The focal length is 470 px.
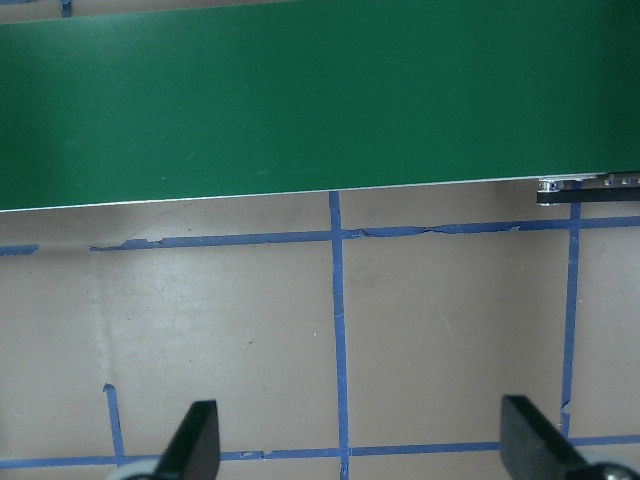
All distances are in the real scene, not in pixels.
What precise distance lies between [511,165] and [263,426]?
36.2 centimetres

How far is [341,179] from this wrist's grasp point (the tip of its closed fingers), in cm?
24.9

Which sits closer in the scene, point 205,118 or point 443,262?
point 205,118

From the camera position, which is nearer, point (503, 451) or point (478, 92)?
point (503, 451)

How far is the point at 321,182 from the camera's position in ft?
1.262

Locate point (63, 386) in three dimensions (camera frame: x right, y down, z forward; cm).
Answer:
(-27.5, 15.6, 49.4)

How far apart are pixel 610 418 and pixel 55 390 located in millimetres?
596

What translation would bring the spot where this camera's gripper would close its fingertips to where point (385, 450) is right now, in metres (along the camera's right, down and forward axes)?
(0.057, 0.171, 0.345)

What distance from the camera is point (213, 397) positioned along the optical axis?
0.496m

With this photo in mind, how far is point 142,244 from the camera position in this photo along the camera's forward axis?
46.7 centimetres

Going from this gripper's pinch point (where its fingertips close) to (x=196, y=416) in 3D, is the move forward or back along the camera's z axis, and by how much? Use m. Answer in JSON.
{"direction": "back", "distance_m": 0.027}

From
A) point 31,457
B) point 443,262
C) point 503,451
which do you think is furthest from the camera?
point 31,457

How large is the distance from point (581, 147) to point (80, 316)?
49.8 cm

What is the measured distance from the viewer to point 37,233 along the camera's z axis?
0.465 metres

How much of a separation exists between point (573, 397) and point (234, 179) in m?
0.419

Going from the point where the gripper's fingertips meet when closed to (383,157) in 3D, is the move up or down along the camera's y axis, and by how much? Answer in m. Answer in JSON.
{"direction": "up", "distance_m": 0.125}

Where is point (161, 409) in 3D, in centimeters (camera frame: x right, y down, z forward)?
(-17.2, 18.2, 49.8)

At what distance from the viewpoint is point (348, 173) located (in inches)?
15.11

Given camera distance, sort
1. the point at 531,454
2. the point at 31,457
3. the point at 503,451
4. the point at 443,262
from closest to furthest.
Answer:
1. the point at 531,454
2. the point at 503,451
3. the point at 443,262
4. the point at 31,457

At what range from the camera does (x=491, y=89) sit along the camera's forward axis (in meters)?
0.375

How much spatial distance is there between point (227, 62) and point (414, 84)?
0.497 ft

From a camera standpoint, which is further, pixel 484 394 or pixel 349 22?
pixel 484 394

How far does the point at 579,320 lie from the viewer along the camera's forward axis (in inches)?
18.88

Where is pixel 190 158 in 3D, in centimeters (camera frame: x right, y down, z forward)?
(-10.9, -6.7, 38.4)

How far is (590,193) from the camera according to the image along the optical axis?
40.7cm

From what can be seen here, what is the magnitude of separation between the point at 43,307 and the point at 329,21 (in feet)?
1.301

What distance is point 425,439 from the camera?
19.80 inches
